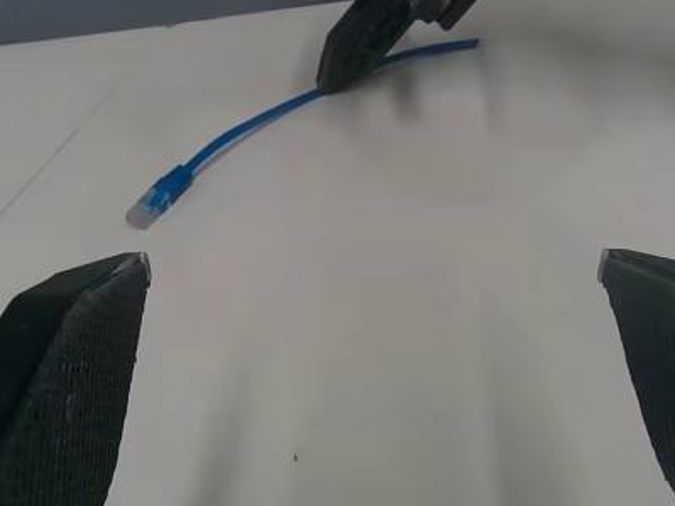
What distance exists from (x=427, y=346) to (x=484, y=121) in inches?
6.75

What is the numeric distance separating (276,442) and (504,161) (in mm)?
197

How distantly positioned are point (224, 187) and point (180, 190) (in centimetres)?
2.5

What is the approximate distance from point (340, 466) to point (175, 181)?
8.15 inches

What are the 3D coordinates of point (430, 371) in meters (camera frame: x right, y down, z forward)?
(0.037, 0.046, 0.271)

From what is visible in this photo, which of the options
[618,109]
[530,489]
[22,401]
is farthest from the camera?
[618,109]

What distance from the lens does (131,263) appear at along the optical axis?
98 millimetres

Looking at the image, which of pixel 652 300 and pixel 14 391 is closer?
pixel 14 391

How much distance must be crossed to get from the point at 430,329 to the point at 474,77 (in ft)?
0.69

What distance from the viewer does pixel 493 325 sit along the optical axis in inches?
11.15

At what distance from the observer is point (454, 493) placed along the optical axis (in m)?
0.23

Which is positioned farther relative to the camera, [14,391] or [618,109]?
[618,109]

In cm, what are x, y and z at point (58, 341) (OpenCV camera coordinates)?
(-2.9, 0.9, 7.1)

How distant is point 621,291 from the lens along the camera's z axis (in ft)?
0.33

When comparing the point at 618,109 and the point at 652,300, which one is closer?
the point at 652,300

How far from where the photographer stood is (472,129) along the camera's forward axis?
0.39 metres

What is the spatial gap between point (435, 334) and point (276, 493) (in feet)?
0.30

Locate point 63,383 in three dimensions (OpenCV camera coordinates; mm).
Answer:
(-29, 14, 72)

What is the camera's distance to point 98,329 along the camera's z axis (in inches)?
3.29

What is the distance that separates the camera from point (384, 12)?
0.38 meters

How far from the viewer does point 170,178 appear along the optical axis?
1.282 ft

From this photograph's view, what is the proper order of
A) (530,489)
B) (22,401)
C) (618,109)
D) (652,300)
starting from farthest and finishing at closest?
(618,109) → (530,489) → (652,300) → (22,401)

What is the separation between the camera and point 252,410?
0.27 meters
